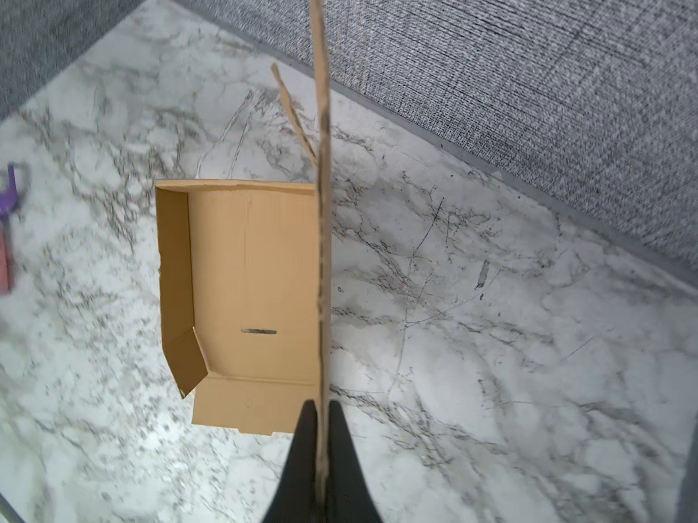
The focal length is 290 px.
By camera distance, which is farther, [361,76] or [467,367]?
[361,76]

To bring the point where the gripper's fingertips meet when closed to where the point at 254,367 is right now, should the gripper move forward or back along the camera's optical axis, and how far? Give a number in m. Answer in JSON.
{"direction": "forward", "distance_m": 0.229}

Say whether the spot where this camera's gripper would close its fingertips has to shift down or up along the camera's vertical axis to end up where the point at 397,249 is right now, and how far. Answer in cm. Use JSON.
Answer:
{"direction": "up", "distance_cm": 6.5}

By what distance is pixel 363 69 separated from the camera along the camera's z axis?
20.06 inches

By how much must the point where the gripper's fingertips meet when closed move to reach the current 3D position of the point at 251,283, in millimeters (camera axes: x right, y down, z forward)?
(-94, -26, 207)

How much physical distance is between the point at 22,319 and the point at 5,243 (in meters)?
0.124

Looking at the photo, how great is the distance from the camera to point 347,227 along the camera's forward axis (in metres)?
0.448

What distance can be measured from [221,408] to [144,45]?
0.641 meters

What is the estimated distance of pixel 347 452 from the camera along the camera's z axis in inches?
2.91

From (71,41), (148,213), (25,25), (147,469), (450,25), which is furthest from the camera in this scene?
(71,41)

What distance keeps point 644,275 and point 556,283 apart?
12.8 centimetres

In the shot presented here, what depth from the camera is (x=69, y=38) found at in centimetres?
53.6

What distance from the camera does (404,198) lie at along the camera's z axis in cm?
46.8

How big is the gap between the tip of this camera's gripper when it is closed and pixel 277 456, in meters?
0.326

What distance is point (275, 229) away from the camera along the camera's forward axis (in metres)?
0.291

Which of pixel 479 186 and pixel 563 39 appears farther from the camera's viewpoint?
pixel 479 186

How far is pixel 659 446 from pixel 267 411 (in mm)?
472

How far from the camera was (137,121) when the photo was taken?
1.570 feet

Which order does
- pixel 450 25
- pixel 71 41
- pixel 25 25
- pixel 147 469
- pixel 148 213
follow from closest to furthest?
pixel 147 469 → pixel 450 25 → pixel 148 213 → pixel 25 25 → pixel 71 41

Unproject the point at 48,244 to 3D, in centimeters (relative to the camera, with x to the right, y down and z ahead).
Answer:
(-45.8, -2.4, 40.9)

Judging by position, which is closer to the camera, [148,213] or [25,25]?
[148,213]

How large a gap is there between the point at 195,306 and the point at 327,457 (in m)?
0.282

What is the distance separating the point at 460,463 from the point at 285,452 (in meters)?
0.210

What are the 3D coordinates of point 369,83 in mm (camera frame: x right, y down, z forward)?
(35, -302, 524)

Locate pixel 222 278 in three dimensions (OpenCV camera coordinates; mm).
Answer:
(-135, 17, 300)

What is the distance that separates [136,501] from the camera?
0.334 m

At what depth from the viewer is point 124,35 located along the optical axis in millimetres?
532
